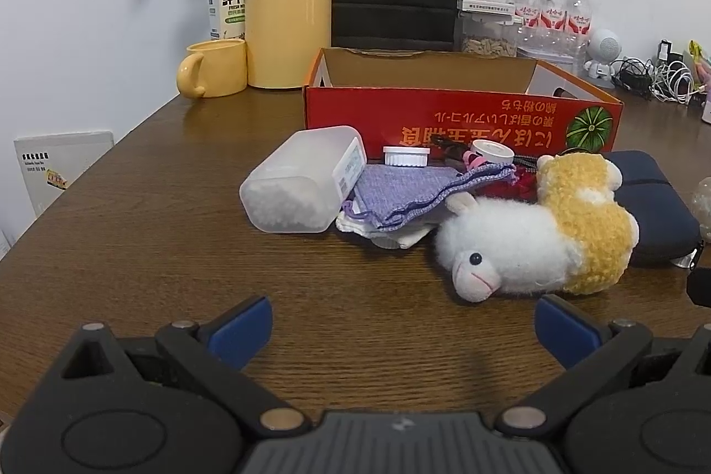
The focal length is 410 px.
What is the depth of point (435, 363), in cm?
19.1
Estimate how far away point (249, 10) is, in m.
0.55
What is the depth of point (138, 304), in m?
0.20
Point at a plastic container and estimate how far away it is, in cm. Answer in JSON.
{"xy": [297, 190], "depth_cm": 25.3}
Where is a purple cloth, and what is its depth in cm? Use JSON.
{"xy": [389, 195], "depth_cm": 28.4}
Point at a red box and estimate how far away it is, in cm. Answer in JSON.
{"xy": [399, 98], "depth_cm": 35.8}
